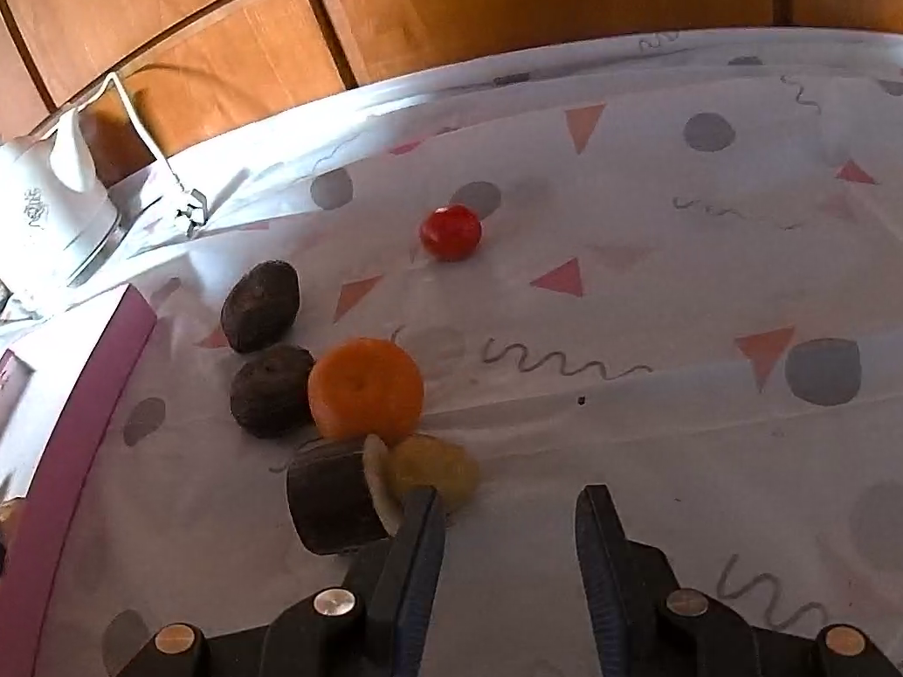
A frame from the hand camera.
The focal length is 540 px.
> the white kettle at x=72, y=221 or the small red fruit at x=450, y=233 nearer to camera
the small red fruit
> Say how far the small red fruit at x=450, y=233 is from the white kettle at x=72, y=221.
0.410 meters
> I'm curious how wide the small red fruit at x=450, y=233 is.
0.028 meters
